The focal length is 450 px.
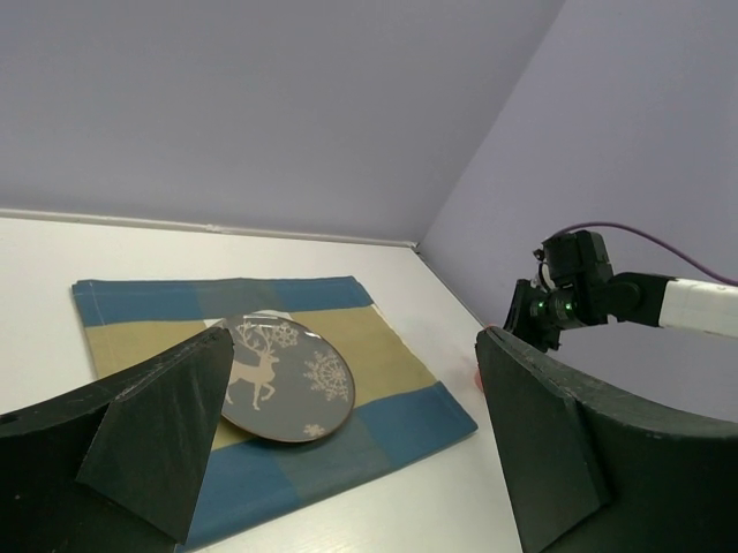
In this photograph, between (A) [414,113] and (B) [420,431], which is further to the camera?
(A) [414,113]

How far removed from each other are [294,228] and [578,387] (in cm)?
88.0

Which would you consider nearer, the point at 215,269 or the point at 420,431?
the point at 420,431

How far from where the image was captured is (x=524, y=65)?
946 mm

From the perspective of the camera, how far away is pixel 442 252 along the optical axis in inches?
44.44

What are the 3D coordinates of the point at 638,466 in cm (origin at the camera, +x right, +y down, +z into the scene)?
(3.6, 2.5, 6.0)

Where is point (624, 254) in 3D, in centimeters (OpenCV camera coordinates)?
(45.6, -5.3, 81.0)

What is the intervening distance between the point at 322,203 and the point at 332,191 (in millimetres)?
32

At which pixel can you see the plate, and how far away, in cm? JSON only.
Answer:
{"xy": [277, 375], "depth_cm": 58.9}

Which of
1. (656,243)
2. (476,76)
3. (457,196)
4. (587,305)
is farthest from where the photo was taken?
(457,196)

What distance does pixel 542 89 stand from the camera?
3.031 feet

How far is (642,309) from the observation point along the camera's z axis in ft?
1.66

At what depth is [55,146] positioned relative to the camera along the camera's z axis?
619 millimetres

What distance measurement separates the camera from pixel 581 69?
86.1 cm

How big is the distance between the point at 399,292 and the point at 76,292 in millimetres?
561

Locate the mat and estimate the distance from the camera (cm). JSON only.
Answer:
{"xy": [392, 346], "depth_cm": 75.7}

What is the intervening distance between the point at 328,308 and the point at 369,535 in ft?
1.23

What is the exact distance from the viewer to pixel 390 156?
3.062 ft

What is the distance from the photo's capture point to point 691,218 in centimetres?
73.3
